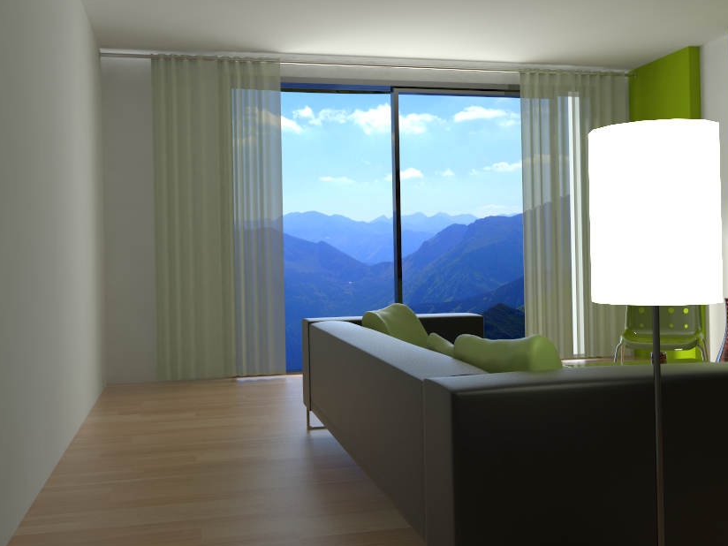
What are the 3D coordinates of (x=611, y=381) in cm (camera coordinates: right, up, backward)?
(65, -28, -206)

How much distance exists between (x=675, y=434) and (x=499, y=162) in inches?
436

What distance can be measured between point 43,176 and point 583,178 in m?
4.85

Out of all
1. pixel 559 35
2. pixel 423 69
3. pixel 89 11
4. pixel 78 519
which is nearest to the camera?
pixel 78 519

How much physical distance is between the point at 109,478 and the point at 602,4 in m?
4.23

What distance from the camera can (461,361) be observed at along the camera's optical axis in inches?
98.6

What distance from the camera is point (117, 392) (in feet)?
19.1

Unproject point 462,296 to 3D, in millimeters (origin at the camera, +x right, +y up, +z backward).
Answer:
(1637, -387, -13017)

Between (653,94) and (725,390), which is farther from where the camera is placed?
(653,94)

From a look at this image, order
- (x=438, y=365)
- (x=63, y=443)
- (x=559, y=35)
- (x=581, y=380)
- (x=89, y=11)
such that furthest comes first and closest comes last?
(x=559, y=35)
(x=89, y=11)
(x=63, y=443)
(x=438, y=365)
(x=581, y=380)

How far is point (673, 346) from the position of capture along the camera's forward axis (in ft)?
15.3

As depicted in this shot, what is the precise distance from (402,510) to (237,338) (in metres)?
4.05

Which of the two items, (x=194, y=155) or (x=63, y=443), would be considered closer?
(x=63, y=443)

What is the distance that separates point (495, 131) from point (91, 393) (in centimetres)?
917

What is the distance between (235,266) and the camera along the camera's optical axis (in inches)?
249

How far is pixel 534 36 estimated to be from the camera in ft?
19.6

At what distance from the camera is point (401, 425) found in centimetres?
245

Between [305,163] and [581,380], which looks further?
[305,163]

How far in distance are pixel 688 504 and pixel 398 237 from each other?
4790 mm

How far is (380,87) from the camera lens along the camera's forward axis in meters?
6.73

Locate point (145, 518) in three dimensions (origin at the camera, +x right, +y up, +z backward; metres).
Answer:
(-0.82, -0.92, -2.97)

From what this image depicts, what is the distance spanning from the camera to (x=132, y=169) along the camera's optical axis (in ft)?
20.5

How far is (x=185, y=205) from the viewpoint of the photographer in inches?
244
